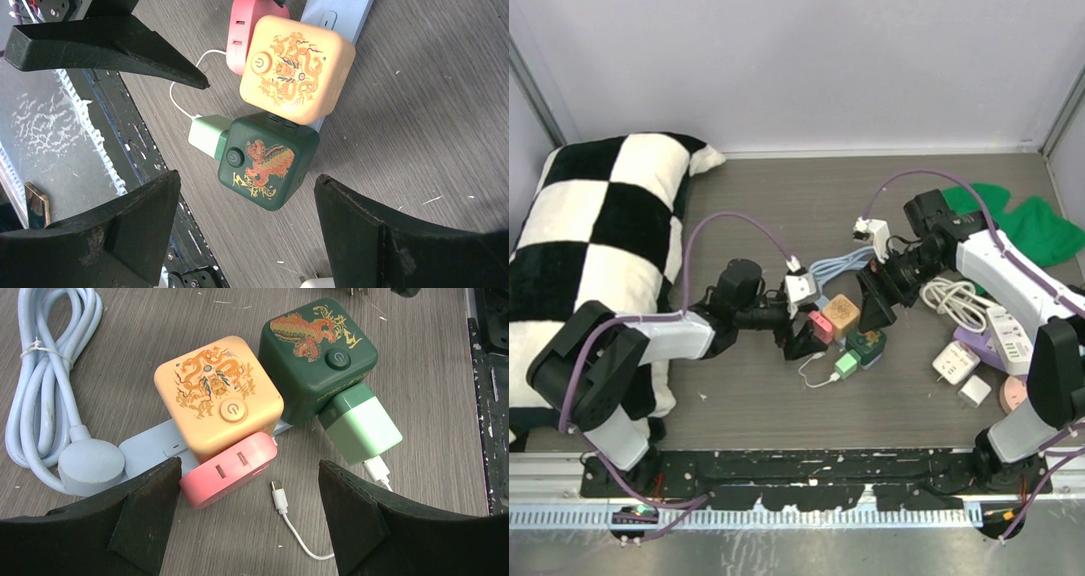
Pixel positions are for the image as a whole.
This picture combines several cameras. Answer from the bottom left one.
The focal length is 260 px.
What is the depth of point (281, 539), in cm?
19.6
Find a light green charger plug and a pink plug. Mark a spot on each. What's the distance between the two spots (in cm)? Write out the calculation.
Light green charger plug: at (360, 426), depth: about 15.7 cm
Pink plug: at (231, 468), depth: about 12.7 cm
Gap in the image plane: about 7.9 cm
Depth gap = 15.7 - 12.7 = 3.0 cm
Straight-line distance = sqrt(gap in the image plane^2 + depth gap^2) = sqrt(7.9^2 + 3.0^2) = 8.5 cm
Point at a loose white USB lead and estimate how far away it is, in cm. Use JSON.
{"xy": [279, 498], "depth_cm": 20.0}
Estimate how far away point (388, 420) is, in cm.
15.8
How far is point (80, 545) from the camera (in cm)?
6.2
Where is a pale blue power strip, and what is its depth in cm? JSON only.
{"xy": [147, 447], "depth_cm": 18.2}
